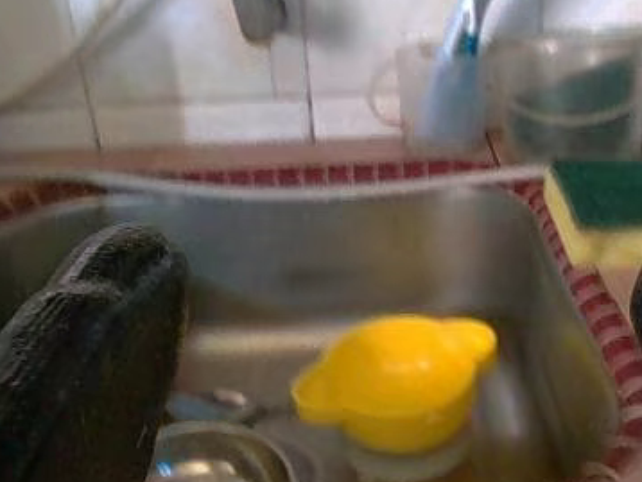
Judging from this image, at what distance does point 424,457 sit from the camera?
47.5cm

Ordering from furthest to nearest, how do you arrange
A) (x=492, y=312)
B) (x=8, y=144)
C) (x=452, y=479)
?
1. (x=8, y=144)
2. (x=492, y=312)
3. (x=452, y=479)

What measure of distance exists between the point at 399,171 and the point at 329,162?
58 millimetres

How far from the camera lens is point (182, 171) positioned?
58.4 centimetres

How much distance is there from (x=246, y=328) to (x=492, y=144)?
248mm

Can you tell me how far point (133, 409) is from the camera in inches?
3.27

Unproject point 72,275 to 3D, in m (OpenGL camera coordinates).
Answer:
(-0.029, -0.004, -0.085)

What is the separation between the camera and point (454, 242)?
1.780 ft

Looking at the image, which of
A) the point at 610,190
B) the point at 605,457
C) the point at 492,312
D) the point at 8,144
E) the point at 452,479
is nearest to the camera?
the point at 605,457

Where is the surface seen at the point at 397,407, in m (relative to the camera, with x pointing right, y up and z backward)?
(0.050, -0.107, -0.468)

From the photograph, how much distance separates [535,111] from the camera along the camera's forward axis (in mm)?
479

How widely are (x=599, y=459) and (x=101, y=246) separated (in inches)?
9.48

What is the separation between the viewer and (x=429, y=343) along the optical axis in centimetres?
51.7

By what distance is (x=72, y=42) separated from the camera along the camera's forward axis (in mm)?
598

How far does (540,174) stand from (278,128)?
0.234 m

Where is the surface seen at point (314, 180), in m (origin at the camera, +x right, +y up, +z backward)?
(-0.004, 0.047, -0.553)

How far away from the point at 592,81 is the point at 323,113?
23.0cm

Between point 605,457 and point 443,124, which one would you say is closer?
point 605,457

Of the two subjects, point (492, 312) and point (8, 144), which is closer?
point (492, 312)

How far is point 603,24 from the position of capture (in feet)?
1.827

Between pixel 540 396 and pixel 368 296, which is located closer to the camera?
pixel 540 396

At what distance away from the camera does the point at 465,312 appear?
560 millimetres

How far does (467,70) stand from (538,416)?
24.8cm
